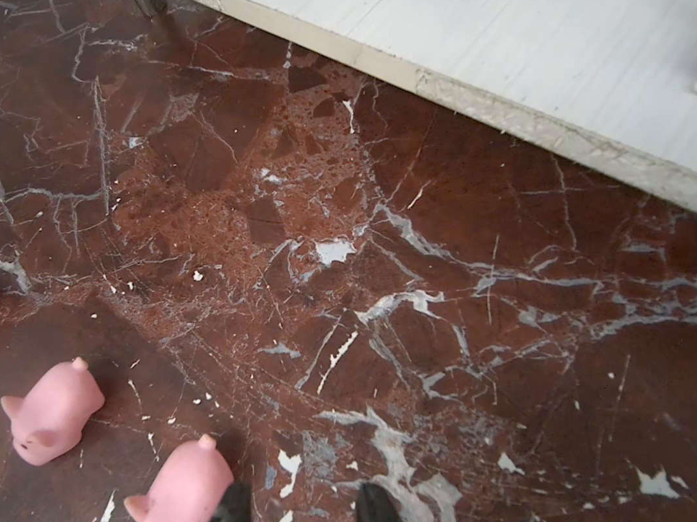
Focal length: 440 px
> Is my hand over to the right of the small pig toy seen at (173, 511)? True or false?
True
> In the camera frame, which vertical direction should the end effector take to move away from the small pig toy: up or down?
Up
